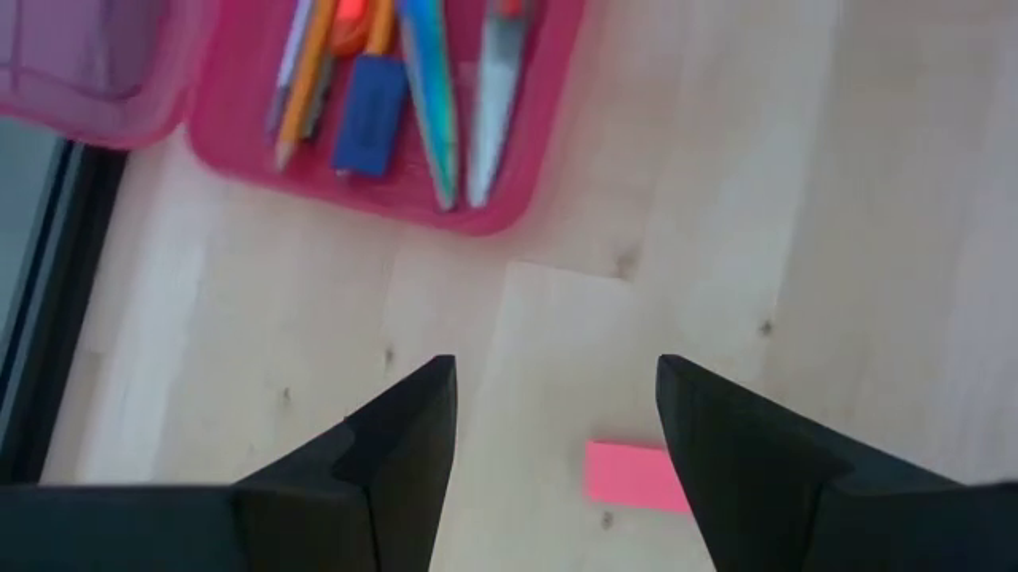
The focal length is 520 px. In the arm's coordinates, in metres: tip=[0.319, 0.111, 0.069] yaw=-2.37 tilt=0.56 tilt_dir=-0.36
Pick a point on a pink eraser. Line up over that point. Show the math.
Pink eraser: at (630, 477)
Where the gripper would land: (597, 377)
Offset right in the picture ≈ 0.010 m
Offset up in the picture ≈ -0.032 m
Picture right, in the arm's axes = (cos(yaw), sin(yaw)) = (cos(-2.37), sin(-2.37)) = (-0.717, -0.697)
Picture up, in the arm's axes = (-sin(yaw), cos(yaw)) = (0.697, -0.717)
Move = offset right × picture right + offset up × picture up = 0.010 × (-0.717, -0.697) + (-0.032) × (0.697, -0.717) = (-0.029, 0.016) m
New position = tip + move = (0.319, 0.111) + (-0.029, 0.016) = (0.290, 0.127) m
Distance to move = √((-0.029)² + 0.016²) = 0.033 m
Already lined up (within 0.02 m)? 0.033 ≥ 0.02, so no
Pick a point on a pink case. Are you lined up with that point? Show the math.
Pink case: at (121, 69)
Where the gripper would land: (597, 377)
Offset right in the picture ≈ -0.214 m
Offset up in the picture ≈ 0.140 m
Picture right, in the arm's axes = (cos(yaw), sin(yaw)) = (cos(-2.37), sin(-2.37)) = (-0.717, -0.697)
Picture up, in the arm's axes = (-sin(yaw), cos(yaw)) = (0.697, -0.717)
Move = offset right × picture right + offset up × picture up = -0.214 × (-0.717, -0.697) + 0.140 × (0.697, -0.717) = (0.251, 0.049) m
New position = tip + move = (0.319, 0.111) + (0.251, 0.049) = (0.570, 0.160) m
Distance to move = √(0.251² + 0.049²) = 0.256 m
Lined up (within 0.02 m)? 0.256 ≥ 0.02, so no
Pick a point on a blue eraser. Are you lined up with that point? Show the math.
Blue eraser: at (376, 92)
Where the gripper would land: (597, 377)
Offset right in the picture ≈ -0.084 m
Offset up in the picture ≈ 0.112 m
Picture right, in the arm's axes = (cos(yaw), sin(yaw)) = (cos(-2.37), sin(-2.37)) = (-0.717, -0.697)
Picture up, in the arm's axes = (-sin(yaw), cos(yaw)) = (0.697, -0.717)
Move = offset right × picture right + offset up × picture up = -0.084 × (-0.717, -0.697) + 0.112 × (0.697, -0.717) = (0.138, -0.022) m
New position = tip + move = (0.319, 0.111) + (0.138, -0.022) = (0.457, 0.089) m
Distance to move = √(0.138² + (-0.022)²) = 0.140 m
Lined up (within 0.02 m)? 0.140 ≥ 0.02, so no
